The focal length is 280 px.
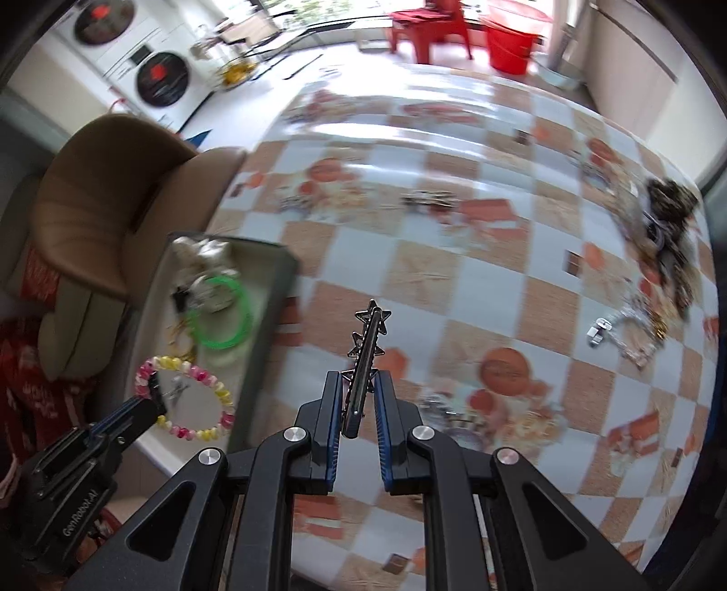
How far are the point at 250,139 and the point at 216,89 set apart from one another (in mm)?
1180

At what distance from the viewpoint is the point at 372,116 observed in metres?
0.325

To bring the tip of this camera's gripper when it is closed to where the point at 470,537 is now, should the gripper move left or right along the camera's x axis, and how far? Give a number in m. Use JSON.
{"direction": "right", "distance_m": 0.021}

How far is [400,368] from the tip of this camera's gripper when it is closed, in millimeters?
123

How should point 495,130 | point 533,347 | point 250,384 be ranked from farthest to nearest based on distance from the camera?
1. point 495,130
2. point 250,384
3. point 533,347

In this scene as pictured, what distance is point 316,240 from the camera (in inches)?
11.73

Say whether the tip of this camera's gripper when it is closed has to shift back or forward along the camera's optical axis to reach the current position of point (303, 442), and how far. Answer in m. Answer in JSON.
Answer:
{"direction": "back", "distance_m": 0.059}

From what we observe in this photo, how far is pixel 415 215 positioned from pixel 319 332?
0.511ft

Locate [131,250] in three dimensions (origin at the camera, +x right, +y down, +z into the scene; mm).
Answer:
(-650, -173, 603)

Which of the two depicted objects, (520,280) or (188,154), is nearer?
(520,280)

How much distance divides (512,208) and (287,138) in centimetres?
32.6

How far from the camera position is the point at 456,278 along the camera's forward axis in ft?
0.824

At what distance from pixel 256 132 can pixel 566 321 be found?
1.628 meters

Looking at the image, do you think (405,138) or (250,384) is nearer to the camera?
(250,384)

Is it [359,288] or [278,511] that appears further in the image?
[359,288]

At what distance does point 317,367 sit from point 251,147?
141.1cm

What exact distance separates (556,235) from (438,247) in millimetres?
135

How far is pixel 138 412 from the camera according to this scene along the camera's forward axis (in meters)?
0.131

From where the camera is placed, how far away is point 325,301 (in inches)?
10.93

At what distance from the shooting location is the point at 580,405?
192mm

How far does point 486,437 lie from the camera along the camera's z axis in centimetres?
21.0

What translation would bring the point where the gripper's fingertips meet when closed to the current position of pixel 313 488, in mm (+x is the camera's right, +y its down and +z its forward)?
(-12, 9, -68)

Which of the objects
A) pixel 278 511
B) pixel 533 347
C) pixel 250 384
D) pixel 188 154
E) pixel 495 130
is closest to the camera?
pixel 278 511

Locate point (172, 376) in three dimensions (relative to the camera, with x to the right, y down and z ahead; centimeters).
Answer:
(-23.8, 8.5, 30.0)

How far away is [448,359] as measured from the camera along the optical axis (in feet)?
0.775

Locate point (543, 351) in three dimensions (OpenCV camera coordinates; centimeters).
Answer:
(17.3, 3.8, 21.5)

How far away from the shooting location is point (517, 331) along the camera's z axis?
226 millimetres
